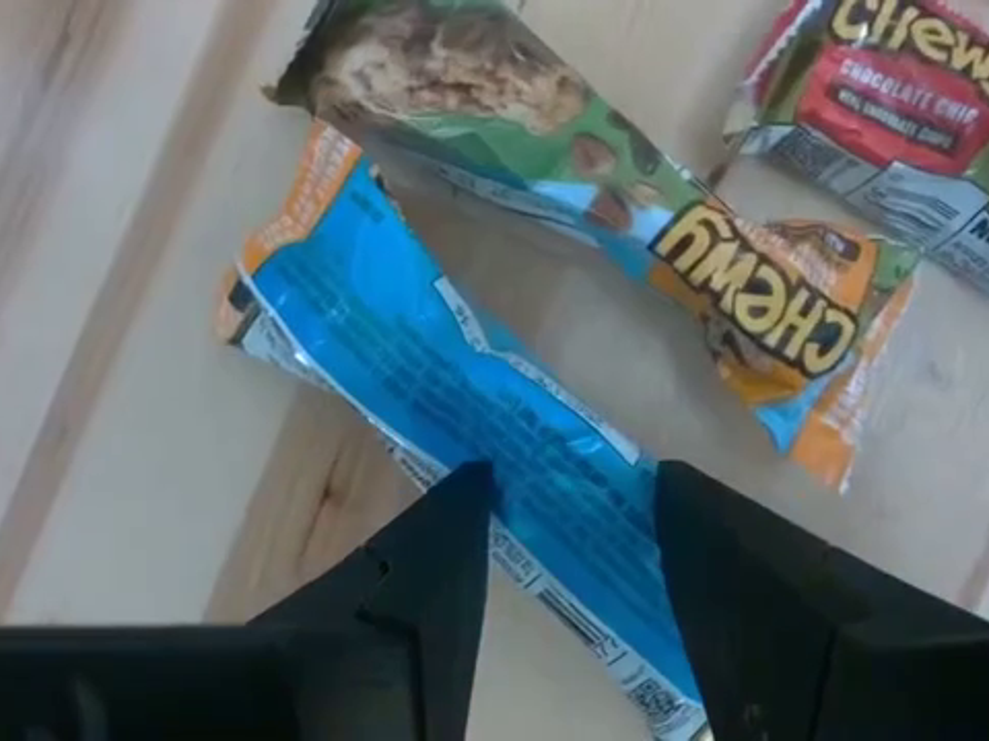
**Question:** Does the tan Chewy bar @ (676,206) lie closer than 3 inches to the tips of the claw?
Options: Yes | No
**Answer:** Yes

